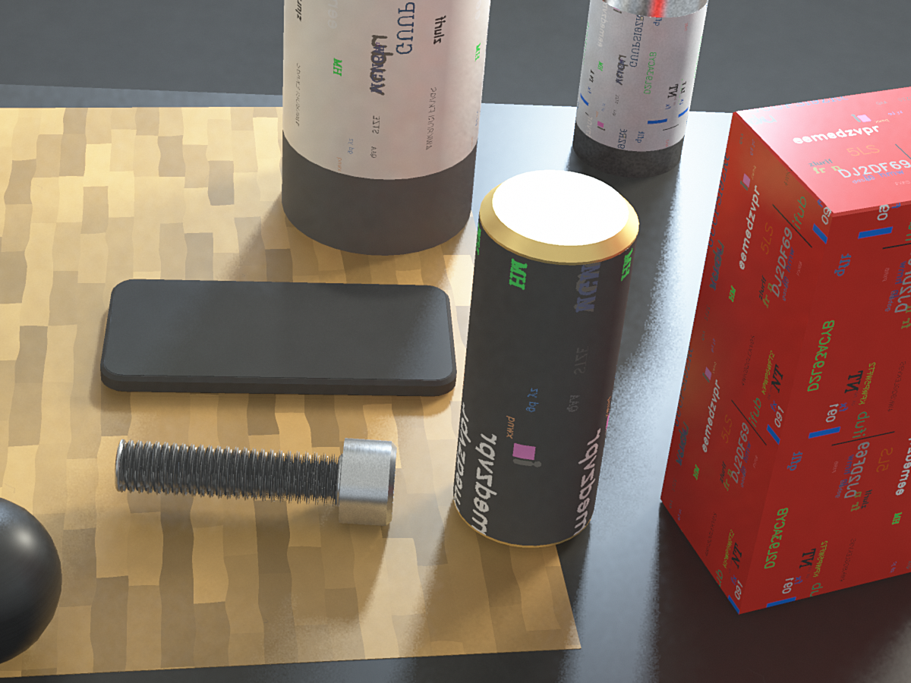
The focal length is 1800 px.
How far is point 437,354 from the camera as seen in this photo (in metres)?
0.732

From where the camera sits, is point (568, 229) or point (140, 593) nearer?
point (568, 229)

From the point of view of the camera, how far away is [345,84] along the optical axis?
750mm

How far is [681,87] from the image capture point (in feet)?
2.772

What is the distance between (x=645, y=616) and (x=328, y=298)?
207 millimetres

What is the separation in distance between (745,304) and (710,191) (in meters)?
0.275

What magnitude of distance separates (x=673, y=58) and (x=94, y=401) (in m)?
0.313

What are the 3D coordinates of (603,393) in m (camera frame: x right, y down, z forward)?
(0.051, 0.018, 0.621)

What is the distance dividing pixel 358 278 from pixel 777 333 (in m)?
0.254

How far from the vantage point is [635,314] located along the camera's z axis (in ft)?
2.553

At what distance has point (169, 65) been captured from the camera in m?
2.631

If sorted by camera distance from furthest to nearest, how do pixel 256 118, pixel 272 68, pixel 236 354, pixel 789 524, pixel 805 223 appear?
pixel 272 68 → pixel 256 118 → pixel 236 354 → pixel 789 524 → pixel 805 223

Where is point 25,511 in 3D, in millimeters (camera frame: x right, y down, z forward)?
(-140, 55, 587)

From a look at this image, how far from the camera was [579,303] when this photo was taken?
1.924 ft

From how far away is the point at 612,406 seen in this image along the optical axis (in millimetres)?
727

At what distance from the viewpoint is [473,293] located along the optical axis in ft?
2.003

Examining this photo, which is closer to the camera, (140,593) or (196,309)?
(140,593)
